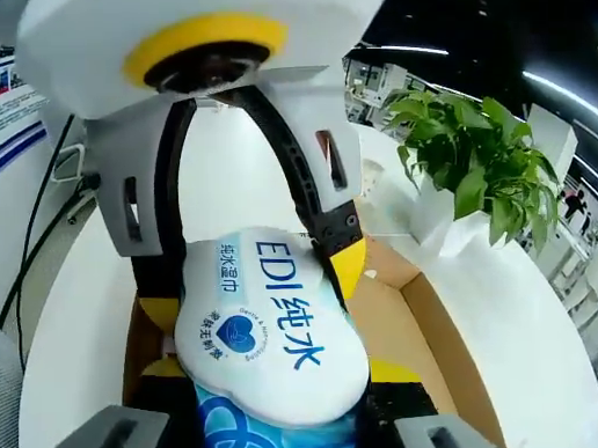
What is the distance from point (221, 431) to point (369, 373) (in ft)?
0.20

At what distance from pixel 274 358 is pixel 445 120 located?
41.2 centimetres

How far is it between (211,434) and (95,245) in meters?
0.35

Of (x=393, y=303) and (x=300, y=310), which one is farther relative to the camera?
(x=393, y=303)

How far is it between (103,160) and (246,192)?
39.8cm

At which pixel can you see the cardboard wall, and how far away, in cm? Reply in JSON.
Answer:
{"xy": [453, 361], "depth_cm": 20.0}

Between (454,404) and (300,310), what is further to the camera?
(454,404)

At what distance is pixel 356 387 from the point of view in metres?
0.07

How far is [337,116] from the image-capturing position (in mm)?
88

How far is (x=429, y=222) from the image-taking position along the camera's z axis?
1.351ft

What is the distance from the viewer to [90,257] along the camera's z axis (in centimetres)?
25.2

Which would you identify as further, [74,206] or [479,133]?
[74,206]

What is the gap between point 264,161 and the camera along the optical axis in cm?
60.8

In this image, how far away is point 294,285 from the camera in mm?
106

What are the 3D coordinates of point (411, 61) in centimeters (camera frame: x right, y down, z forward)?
(289.1, -414.3, 470.5)

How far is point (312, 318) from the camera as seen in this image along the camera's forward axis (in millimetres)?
93

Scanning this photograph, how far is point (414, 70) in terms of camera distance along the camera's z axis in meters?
4.90

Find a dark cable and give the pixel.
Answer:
[34, 251]

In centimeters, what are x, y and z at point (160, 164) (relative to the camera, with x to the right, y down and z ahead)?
(-5.1, -2.3, 7.9)
